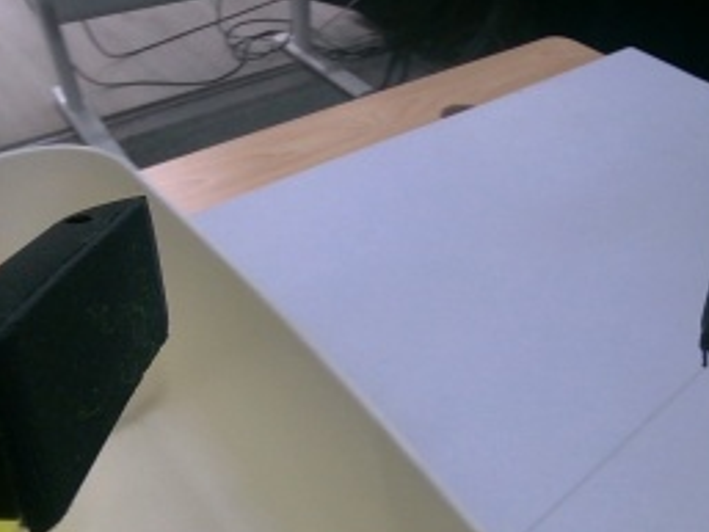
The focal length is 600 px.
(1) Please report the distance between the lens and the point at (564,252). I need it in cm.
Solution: 41.2 centimetres
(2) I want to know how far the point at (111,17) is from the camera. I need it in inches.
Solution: 90.2 inches
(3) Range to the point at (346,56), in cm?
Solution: 211.9 centimetres
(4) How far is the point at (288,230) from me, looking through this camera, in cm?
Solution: 41.8 centimetres
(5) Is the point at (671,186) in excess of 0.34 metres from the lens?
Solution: yes
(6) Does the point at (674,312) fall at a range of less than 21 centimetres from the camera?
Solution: no
